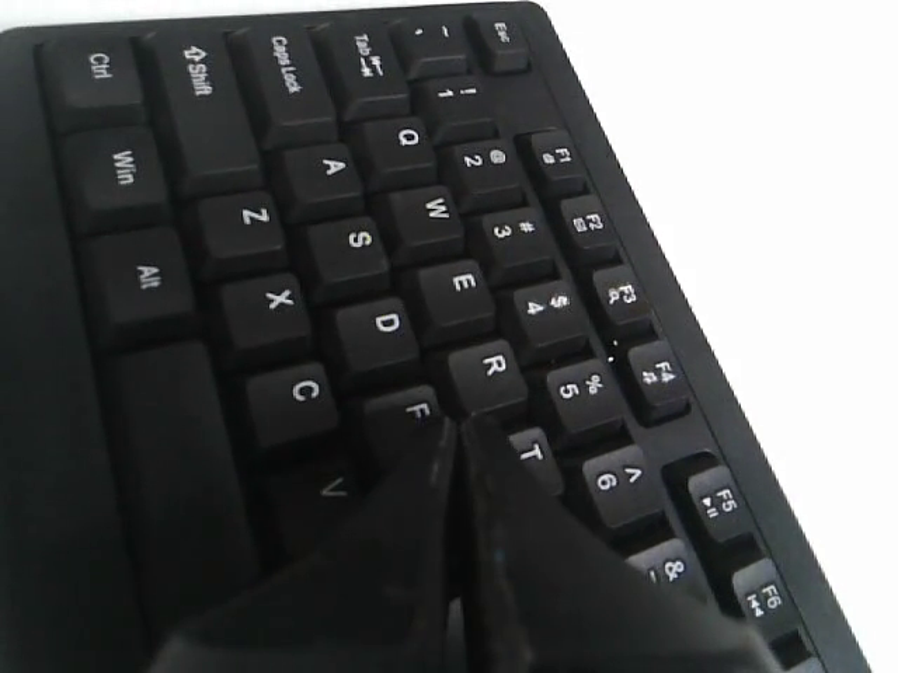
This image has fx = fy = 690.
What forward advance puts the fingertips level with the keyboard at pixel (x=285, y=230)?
37 mm.
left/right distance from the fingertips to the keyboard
34 mm to the left.
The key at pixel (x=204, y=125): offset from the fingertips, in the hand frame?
51 mm to the left, 59 mm up, 47 mm forward.
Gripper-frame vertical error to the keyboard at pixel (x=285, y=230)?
39 mm up.
